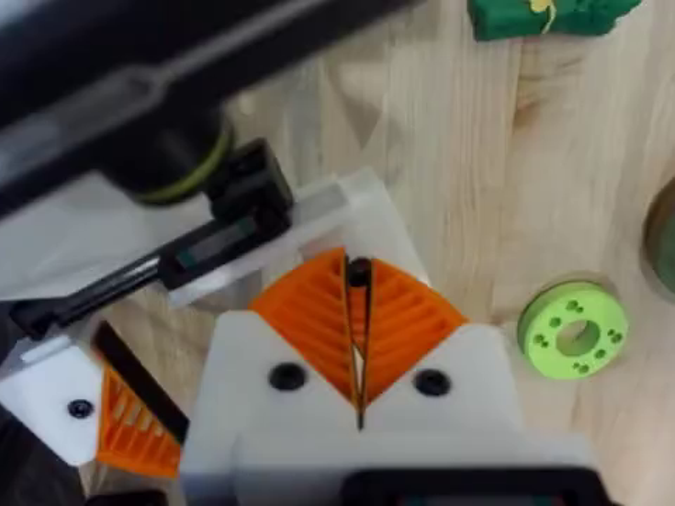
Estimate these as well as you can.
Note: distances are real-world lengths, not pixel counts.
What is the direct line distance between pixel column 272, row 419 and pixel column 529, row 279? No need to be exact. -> about 34 centimeters
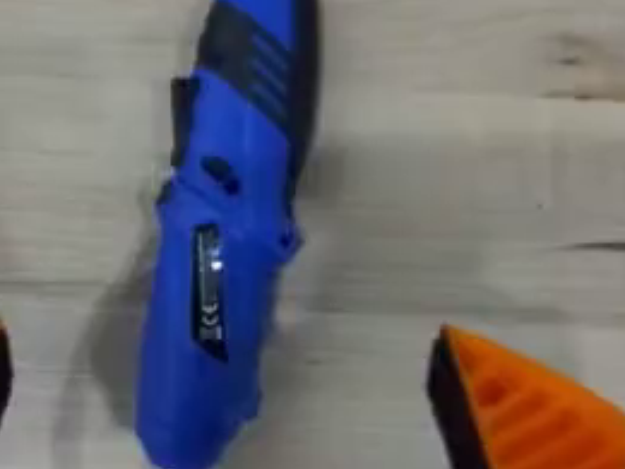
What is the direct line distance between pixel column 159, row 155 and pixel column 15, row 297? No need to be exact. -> about 8 centimeters
